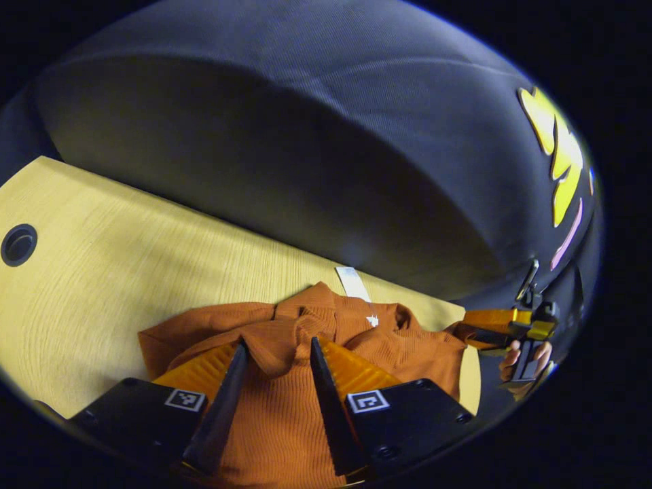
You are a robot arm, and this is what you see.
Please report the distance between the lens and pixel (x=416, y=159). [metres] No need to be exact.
0.13 m
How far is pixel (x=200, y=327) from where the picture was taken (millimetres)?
131 mm
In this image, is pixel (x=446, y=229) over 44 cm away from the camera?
no
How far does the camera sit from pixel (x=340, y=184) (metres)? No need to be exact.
0.16 m
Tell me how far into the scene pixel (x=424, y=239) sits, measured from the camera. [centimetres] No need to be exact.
23 cm
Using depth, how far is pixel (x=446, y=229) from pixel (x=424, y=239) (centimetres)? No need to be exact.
3 cm
